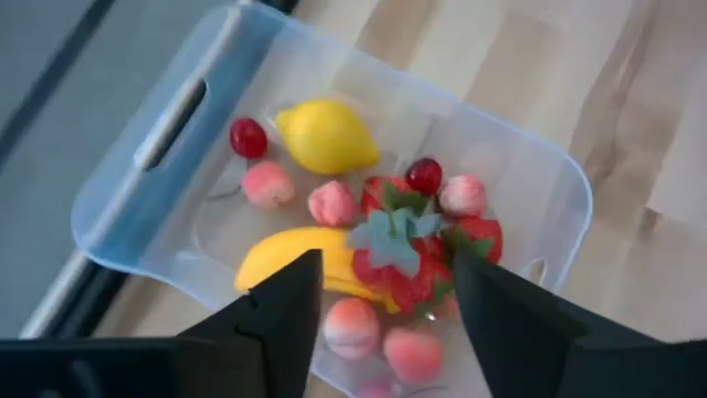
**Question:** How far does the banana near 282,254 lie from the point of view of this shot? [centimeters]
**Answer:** Approx. 19.2 centimeters.

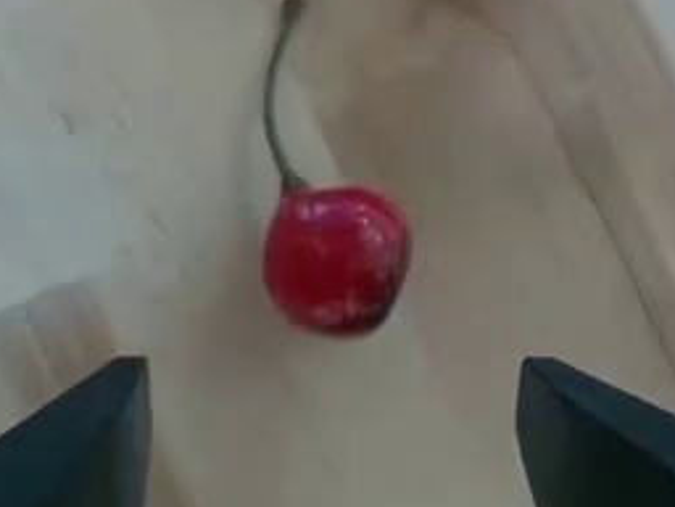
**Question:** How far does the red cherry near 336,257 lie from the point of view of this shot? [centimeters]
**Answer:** Approx. 11.9 centimeters.

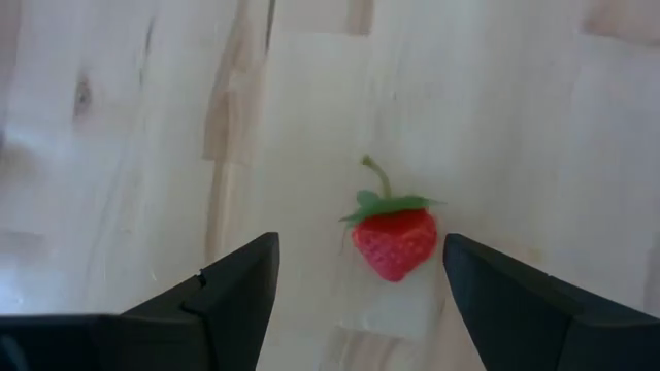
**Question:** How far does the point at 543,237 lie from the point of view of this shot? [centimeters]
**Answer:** Approx. 14.4 centimeters.

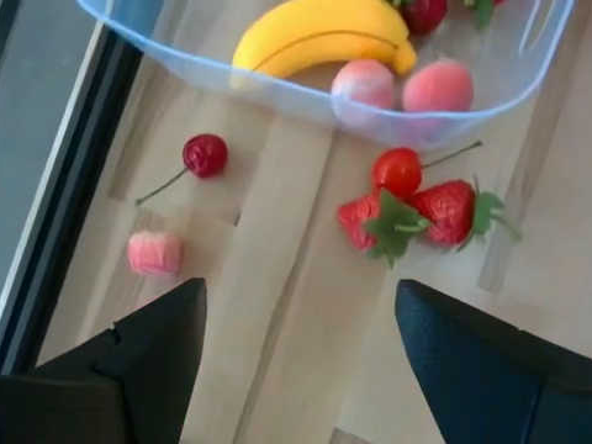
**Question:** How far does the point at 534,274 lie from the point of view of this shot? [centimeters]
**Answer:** Approx. 20.8 centimeters.

